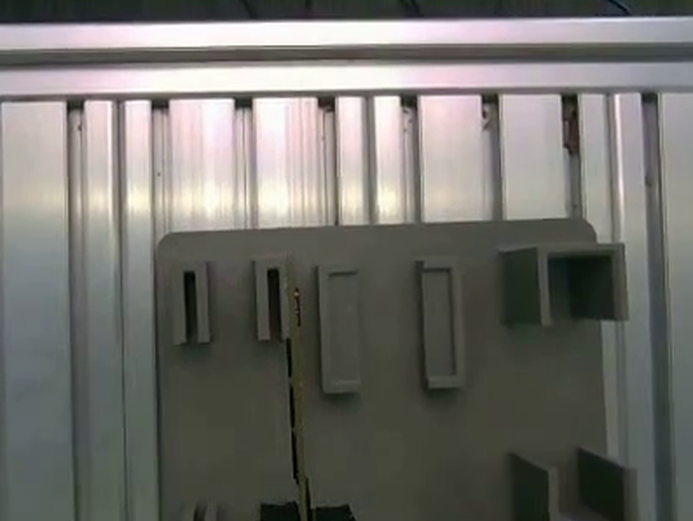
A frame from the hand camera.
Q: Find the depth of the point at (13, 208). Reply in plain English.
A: Seen from the camera, the point at (13, 208) lies at a depth of 310 millimeters.
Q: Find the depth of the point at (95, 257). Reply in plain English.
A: Seen from the camera, the point at (95, 257) lies at a depth of 315 millimeters.
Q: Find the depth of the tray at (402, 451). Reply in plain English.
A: Seen from the camera, the tray at (402, 451) lies at a depth of 324 millimeters.
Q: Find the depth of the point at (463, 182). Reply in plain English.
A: Seen from the camera, the point at (463, 182) lies at a depth of 343 millimeters.
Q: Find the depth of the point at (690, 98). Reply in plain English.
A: Seen from the camera, the point at (690, 98) lies at a depth of 362 millimeters.
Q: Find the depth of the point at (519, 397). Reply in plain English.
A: Seen from the camera, the point at (519, 397) lies at a depth of 335 millimeters.
